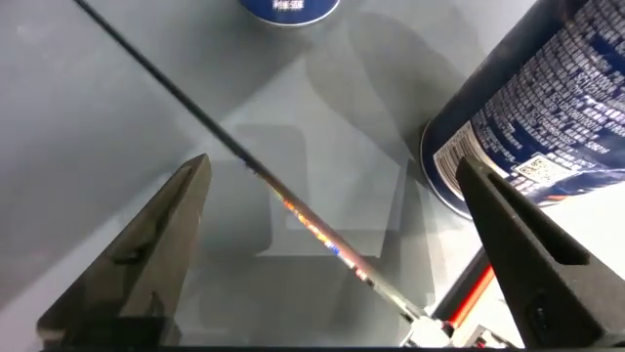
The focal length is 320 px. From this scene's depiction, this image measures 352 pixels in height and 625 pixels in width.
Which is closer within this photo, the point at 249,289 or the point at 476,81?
the point at 476,81

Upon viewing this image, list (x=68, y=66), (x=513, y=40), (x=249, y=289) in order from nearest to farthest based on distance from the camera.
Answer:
(x=513, y=40) → (x=249, y=289) → (x=68, y=66)

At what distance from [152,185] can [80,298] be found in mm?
100

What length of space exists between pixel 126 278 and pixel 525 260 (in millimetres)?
101

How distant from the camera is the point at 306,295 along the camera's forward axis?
0.14 meters

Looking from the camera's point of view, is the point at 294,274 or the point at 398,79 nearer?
the point at 294,274

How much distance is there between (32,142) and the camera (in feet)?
0.55

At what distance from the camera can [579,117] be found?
8.4 cm

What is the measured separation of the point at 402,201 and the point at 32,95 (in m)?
0.20

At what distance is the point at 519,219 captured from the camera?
92 mm

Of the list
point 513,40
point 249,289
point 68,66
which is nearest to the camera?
point 513,40

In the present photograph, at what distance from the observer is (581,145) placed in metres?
0.09

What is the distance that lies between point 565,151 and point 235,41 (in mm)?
171

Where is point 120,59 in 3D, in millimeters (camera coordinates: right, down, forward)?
(-109, -71, 186)

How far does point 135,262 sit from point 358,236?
0.10 m

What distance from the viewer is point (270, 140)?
0.17 metres

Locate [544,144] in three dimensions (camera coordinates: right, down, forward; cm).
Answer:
(7.0, -1.2, 9.6)

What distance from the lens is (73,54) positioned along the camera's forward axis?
7.32 inches

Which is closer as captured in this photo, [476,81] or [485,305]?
[476,81]

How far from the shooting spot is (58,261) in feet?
0.48

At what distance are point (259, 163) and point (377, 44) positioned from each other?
103 millimetres

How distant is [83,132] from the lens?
0.17m

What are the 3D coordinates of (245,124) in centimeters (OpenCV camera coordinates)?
(-3.5, -3.1, 17.4)
